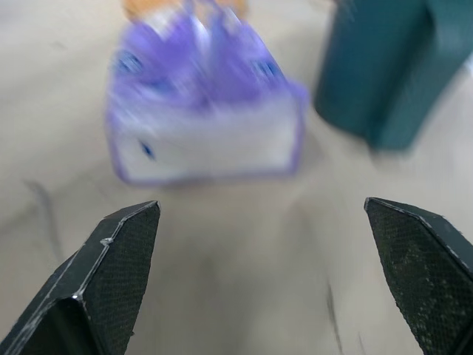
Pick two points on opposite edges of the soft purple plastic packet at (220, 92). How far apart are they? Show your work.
True size ≈ 9.3 cm
Edge pixels: (108, 92), (305, 92)
Size in the image = 305 - 108 = 197 px
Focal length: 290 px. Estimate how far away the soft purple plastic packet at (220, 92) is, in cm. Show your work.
Distance from the camera = focal length * true size / size in the image = 290 * 9.3 / 197 = 13.7 cm
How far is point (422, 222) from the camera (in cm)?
7.3
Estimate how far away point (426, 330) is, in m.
0.069
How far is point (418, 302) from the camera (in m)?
0.072
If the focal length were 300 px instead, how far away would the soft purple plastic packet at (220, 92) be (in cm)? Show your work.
Distance from the camera = focal length * true size / size in the image = 300 * 9.3 / 197 = 14.2 cm
